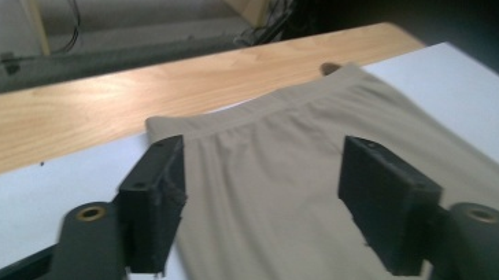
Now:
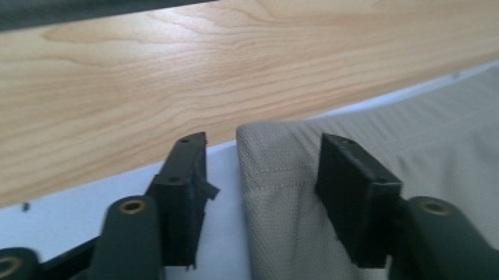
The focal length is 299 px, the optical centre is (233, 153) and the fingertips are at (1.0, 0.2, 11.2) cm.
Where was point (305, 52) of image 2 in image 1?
[188, 92]
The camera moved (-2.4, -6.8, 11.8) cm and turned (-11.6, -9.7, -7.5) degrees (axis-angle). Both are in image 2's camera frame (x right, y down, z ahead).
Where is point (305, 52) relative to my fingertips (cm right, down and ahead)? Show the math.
Same point in image 1: (188, 92)
Lens distortion: small
With the camera's turn undone = (188, 92) rotated by (11.6, 9.7, 7.5) degrees = (251, 24)
Shift in x = 251 - 305 = -54 px
Pixels from centre = 251 - 233 = 18 px
Depth = (focal length * move right - pixels from centre * move ahead) / shift = (299 * (-2.4) - 18 * 11.8) / (-54) = (-717.6 - 212.4) / (-54) = -930 / (-54) = 17.2 cm
Right of the camera = (x - centre x) * depth / focal length = (305 - 233) * 17.2 / 299 = 4.1 cm
Down from the camera = (y - centre y) * depth / focal length = (52 - 153) * 17.2 / 299 = -5.8 cm
Offset = (right, down, depth) - fingertips = (4.1, -5.8, 17.2) - (1.0, 0.2, 11.2) = (3.1, -6.0, 6.0) cm
Is that point where the fingertips would close? no
